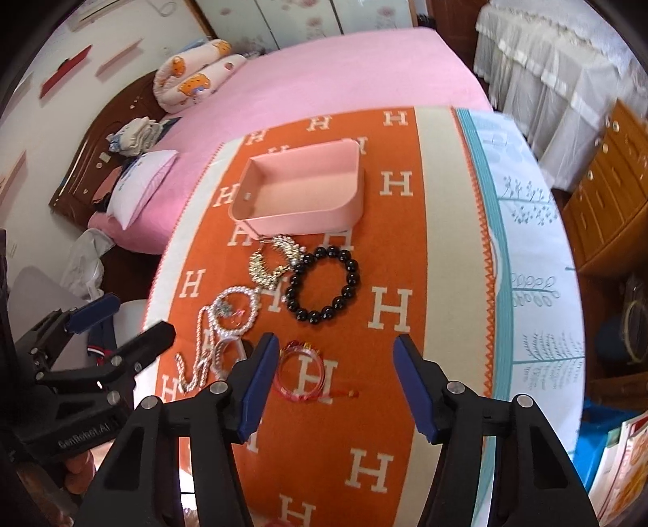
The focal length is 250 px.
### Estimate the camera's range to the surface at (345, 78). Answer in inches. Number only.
30.2

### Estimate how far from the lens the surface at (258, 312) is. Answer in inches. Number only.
11.6

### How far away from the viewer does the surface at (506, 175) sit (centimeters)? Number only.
28.0

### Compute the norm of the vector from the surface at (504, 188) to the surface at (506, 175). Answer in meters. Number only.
0.029

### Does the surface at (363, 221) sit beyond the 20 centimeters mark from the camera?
yep

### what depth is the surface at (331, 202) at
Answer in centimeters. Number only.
32.9

